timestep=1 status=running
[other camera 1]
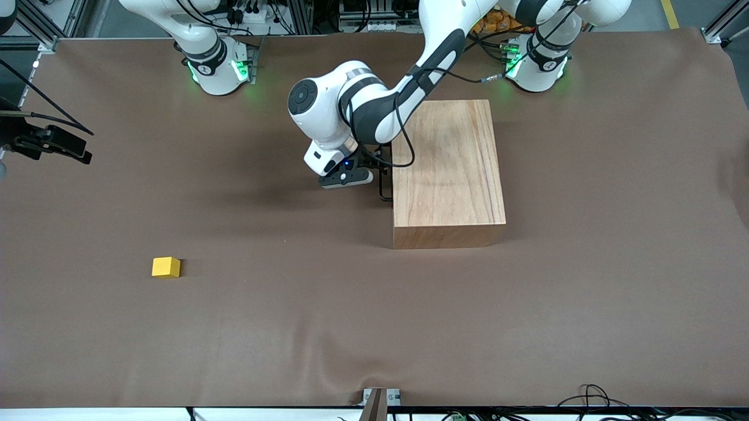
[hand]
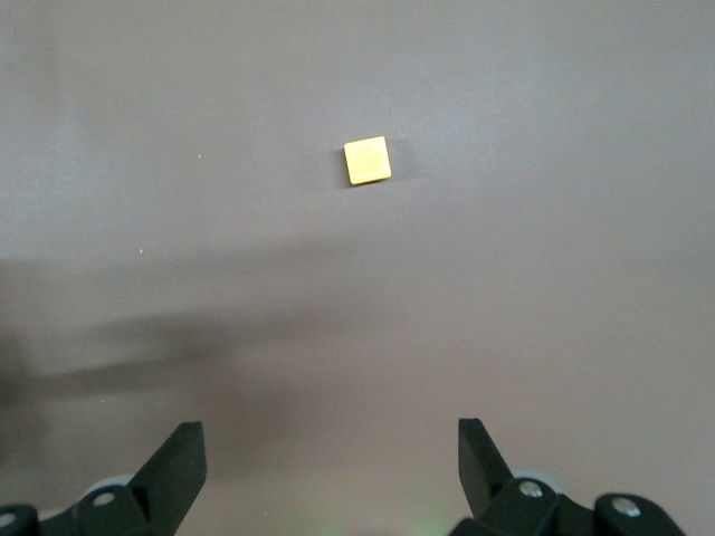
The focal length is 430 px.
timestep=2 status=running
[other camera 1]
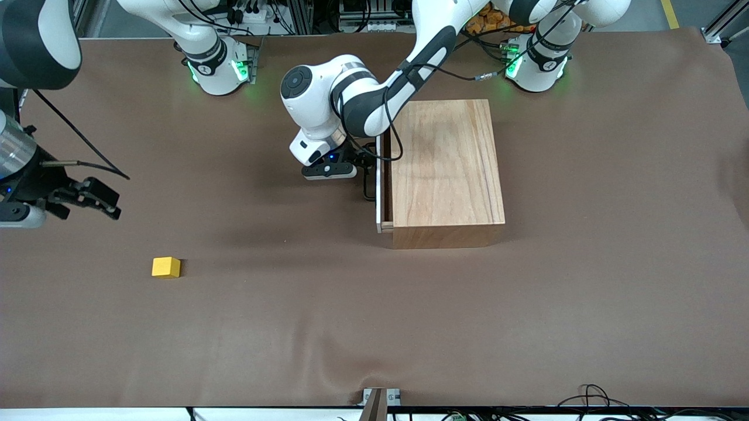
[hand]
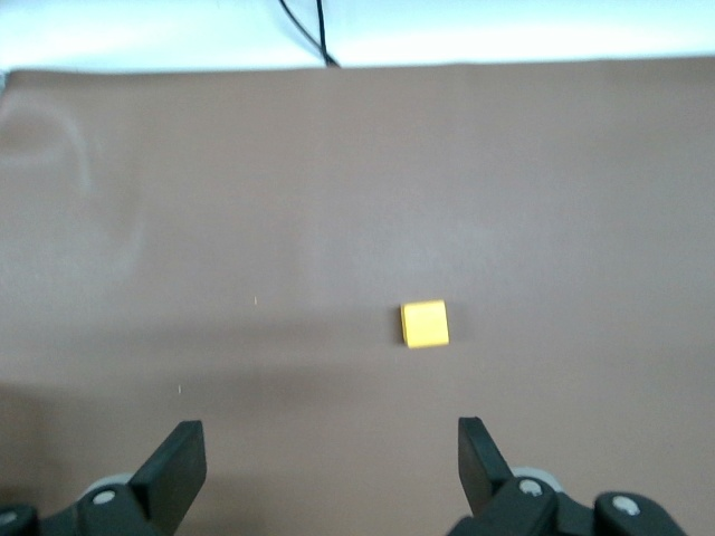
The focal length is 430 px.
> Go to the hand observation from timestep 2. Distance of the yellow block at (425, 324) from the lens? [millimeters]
524 millimetres
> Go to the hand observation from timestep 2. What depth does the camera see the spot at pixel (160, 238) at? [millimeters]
576 millimetres
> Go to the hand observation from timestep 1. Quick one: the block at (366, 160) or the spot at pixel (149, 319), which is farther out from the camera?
the spot at pixel (149, 319)
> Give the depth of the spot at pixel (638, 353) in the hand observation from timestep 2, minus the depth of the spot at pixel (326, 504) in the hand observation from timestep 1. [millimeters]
-101 millimetres
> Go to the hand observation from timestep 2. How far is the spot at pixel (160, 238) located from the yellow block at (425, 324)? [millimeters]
366 millimetres
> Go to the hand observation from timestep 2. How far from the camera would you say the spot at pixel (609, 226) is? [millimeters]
571 millimetres
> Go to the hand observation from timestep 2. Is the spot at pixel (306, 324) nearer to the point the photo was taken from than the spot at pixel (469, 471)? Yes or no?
no
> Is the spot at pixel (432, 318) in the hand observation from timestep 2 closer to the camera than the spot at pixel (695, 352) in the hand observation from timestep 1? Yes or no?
yes
